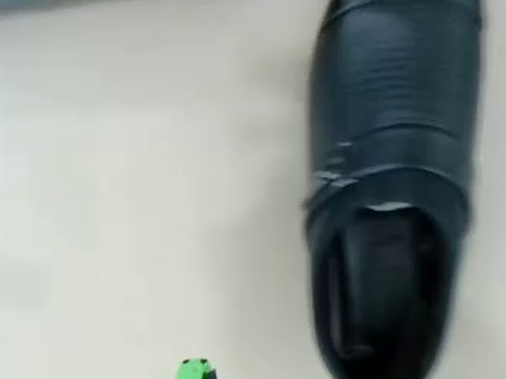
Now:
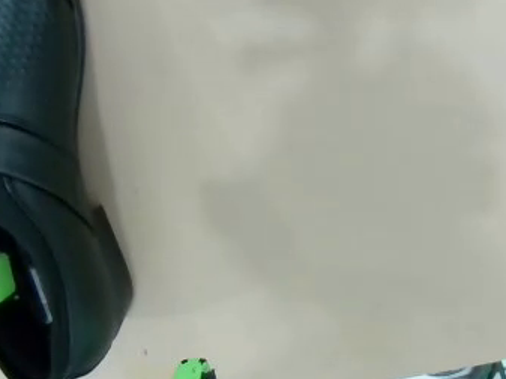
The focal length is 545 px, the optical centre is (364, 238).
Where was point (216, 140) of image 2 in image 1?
out of view
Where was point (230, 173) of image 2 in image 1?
out of view
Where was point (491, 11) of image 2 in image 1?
out of view
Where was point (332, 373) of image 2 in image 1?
out of view
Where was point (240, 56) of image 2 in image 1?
out of view
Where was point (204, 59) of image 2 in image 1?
out of view
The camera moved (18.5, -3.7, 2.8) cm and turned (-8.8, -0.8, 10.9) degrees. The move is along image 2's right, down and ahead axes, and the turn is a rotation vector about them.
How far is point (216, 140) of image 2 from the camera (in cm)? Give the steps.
In image 1: out of view, so can't triangulate
Depth ≈ 28.2 cm
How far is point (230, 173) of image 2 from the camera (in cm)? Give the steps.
In image 1: out of view, so can't triangulate
Depth ≈ 28.9 cm
